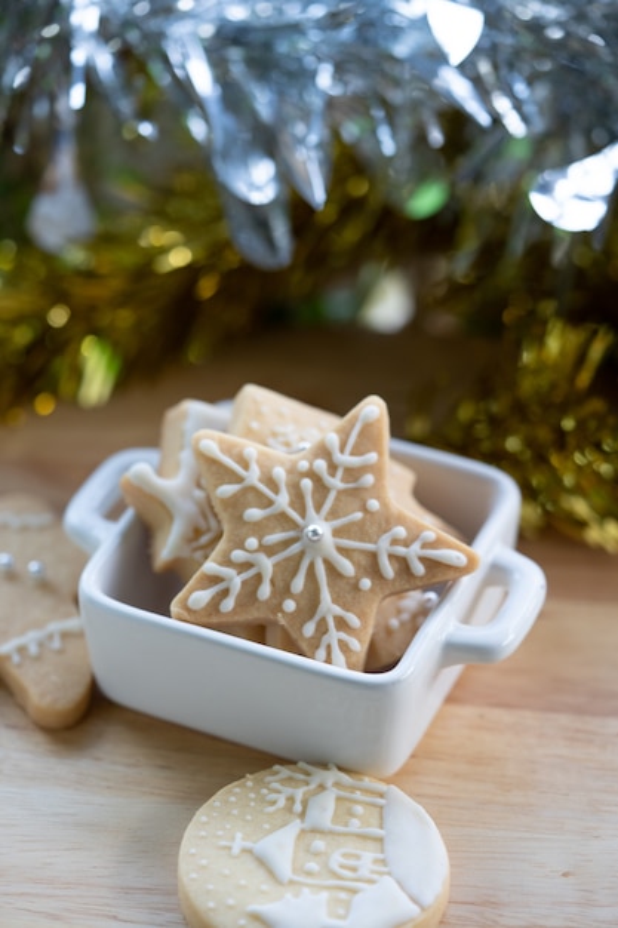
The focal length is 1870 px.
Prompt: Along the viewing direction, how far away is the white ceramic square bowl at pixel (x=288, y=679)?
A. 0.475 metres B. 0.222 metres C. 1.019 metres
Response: A. 0.475 metres

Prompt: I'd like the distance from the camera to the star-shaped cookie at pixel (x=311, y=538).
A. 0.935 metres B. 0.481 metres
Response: B. 0.481 metres

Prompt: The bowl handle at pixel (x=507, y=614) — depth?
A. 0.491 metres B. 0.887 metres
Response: A. 0.491 metres

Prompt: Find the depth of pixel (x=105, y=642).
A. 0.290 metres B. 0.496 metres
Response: B. 0.496 metres

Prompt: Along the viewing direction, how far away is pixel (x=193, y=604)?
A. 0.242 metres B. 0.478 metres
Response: B. 0.478 metres

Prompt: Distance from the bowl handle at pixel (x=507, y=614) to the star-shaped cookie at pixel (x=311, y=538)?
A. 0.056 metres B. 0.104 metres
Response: A. 0.056 metres

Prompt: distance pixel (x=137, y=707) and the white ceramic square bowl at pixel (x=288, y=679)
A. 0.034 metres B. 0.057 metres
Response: B. 0.057 metres

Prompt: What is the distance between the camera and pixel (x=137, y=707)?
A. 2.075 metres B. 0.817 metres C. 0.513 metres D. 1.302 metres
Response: C. 0.513 metres

